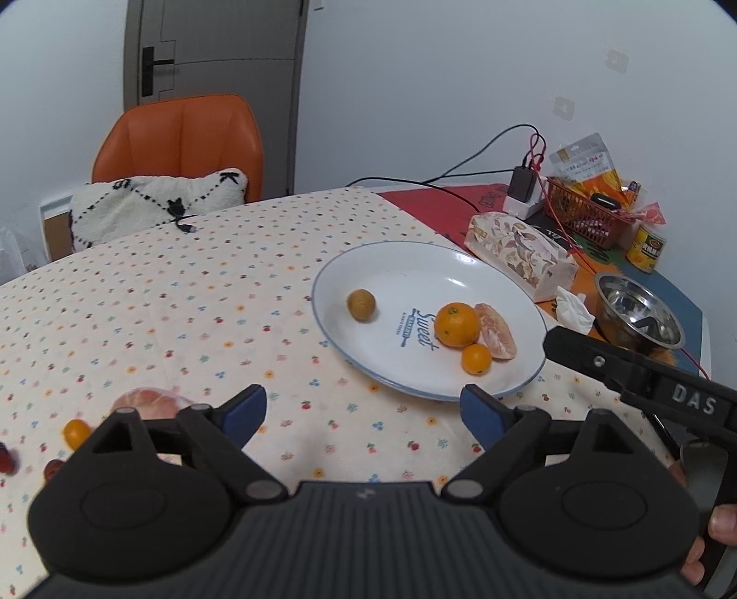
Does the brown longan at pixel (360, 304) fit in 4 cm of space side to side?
yes

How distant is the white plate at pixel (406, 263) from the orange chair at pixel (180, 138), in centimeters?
76.8 cm

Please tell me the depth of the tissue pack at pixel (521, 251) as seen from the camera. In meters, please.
0.375 m

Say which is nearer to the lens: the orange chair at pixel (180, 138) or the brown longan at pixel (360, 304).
the brown longan

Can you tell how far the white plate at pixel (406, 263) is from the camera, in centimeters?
35.9 cm

